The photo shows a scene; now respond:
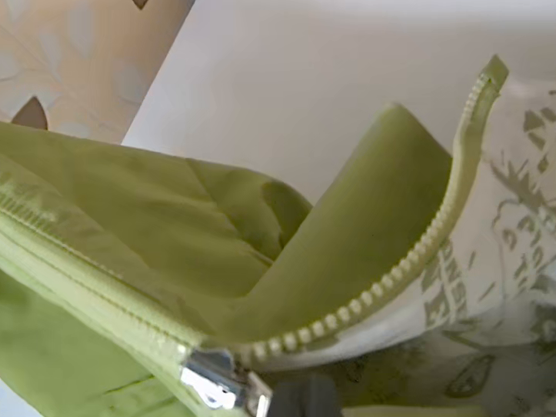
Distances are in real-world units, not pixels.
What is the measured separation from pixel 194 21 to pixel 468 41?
418 mm

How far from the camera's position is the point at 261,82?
57.3 centimetres

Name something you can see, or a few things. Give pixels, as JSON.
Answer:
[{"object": "silver slider", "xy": [217, 385]}]

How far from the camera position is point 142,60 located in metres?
0.775

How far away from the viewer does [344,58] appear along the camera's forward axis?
510mm

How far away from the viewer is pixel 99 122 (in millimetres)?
752

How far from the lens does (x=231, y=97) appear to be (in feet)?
1.958

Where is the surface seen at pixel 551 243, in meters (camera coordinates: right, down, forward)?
(0.111, 0.012, 0.210)

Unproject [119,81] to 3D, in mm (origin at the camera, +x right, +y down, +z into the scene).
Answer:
(-232, -180, 757)

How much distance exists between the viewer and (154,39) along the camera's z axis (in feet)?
2.565

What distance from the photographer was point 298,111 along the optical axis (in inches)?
20.53

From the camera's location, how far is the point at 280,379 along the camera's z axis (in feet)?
0.482
